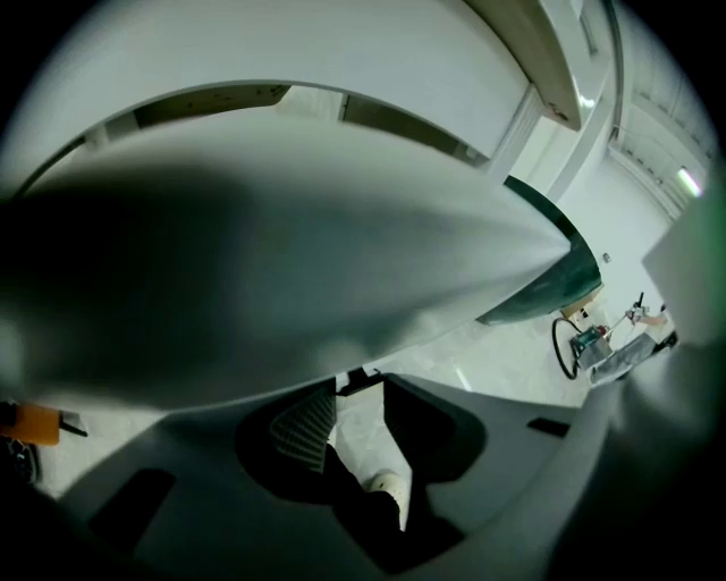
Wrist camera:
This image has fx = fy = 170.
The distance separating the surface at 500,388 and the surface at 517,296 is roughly 18 inches.
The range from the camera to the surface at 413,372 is 24 inches.
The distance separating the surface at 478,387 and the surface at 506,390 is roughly 8 inches.
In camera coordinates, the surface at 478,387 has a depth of 25 inches.
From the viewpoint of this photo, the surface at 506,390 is 25 inches away.
